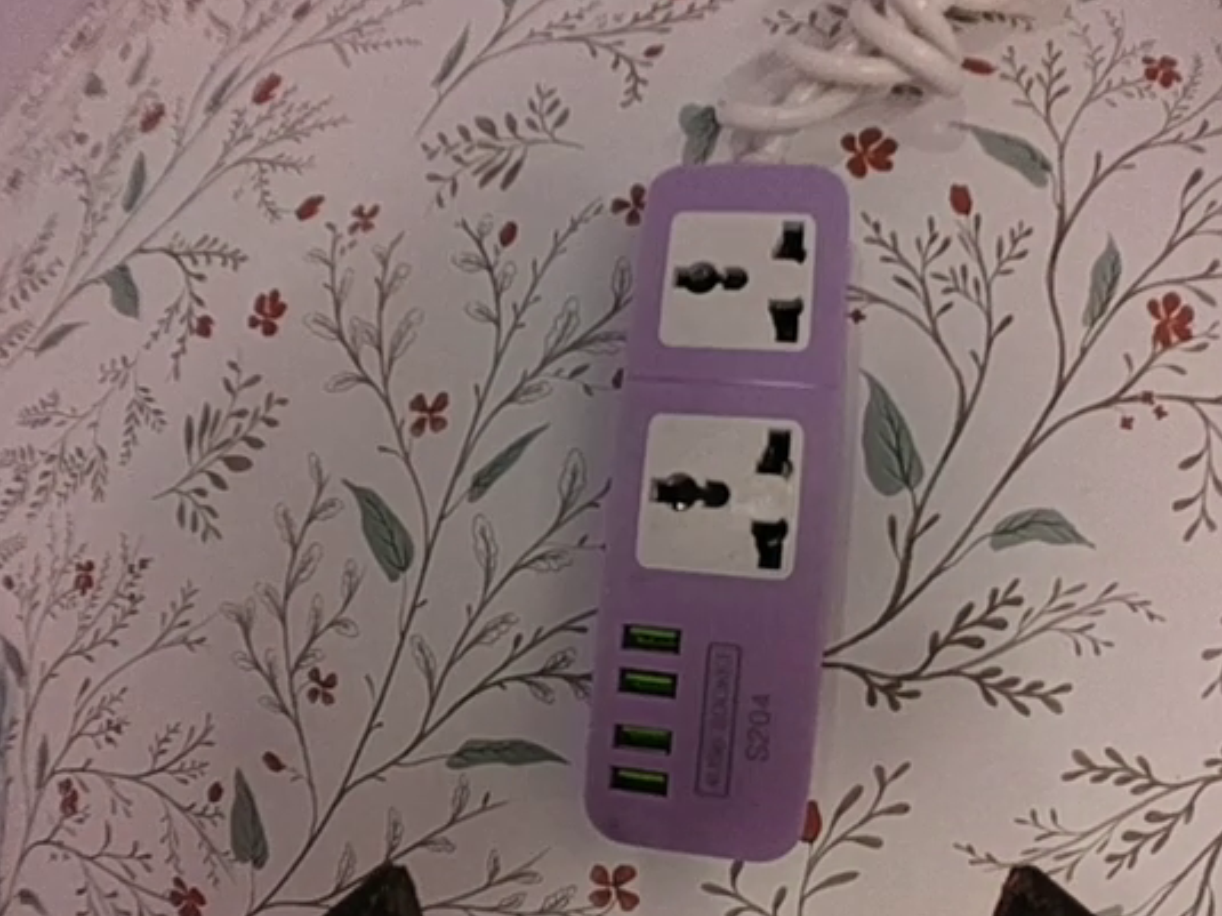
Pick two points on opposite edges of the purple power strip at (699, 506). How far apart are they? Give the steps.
Real size ≈ 5.0 cm
Edge pixels: (611, 498), (843, 519)
Size in the image = sqrt((843 - 611)^2 + (519 - 498)^2) = 233 px
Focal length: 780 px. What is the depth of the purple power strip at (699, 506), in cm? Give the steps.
Depth = focal length * real size / size in the image = 780 * 5.0 / 233 = 16.7 cm
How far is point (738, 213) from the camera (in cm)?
17.2
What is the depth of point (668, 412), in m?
0.17
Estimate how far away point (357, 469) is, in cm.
21.5
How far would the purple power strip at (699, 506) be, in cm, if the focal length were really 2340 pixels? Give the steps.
Depth = focal length * real size / size in the image = 2340 * 5.0 / 233 = 50.2 cm
